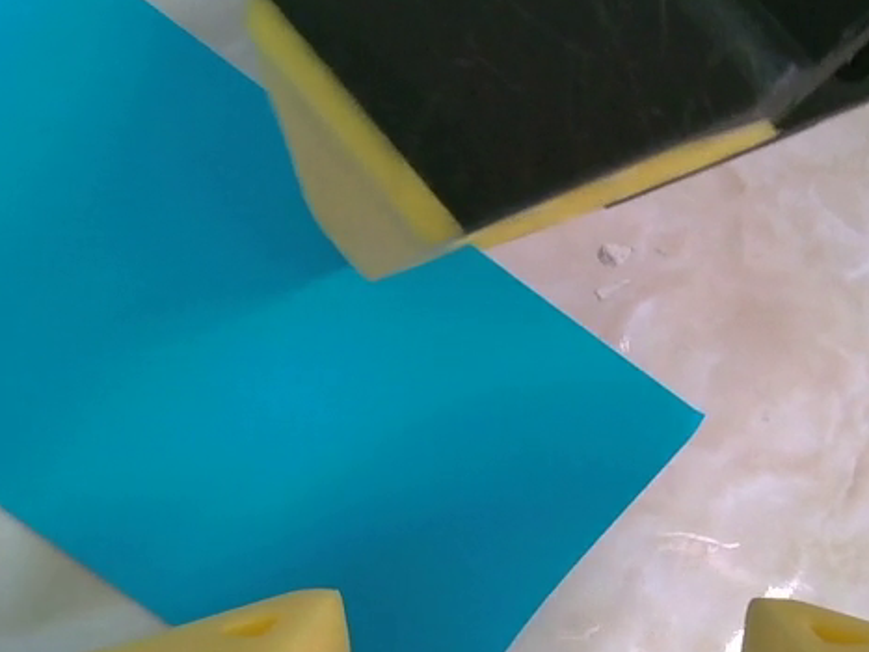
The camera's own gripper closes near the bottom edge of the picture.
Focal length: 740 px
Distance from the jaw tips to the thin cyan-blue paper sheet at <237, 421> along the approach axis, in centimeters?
6.6 cm
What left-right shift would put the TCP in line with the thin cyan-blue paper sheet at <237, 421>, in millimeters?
Left by 67 mm
